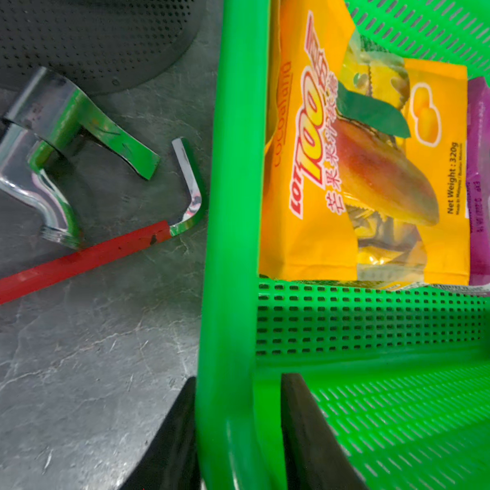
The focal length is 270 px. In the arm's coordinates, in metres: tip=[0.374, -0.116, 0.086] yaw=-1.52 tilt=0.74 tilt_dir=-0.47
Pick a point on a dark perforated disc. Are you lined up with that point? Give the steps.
Dark perforated disc: at (106, 43)
Where the gripper would land if lowered vertically: (187, 348)
Gap right in the image ≈ -0.054 m
Gap up in the image ≈ 0.164 m
Image right, in the arm's axes = (cos(yaw), sin(yaw)) = (cos(-1.52), sin(-1.52)) = (0.051, -0.999)
Image up, in the arm's axes = (-sin(yaw), cos(yaw)) = (0.999, 0.051)
Move = gap right * image right + gap up * image up = -0.054 * (0.051, -0.999) + 0.164 * (0.999, 0.051) = (0.161, 0.062) m
New position = tip + move = (0.374, -0.116) + (0.161, 0.062) = (0.535, -0.054) m
Distance to move = sqrt(0.161^2 + 0.062^2) = 0.173 m
Lined up (within 0.02 m)? 0.173 >= 0.02, so no
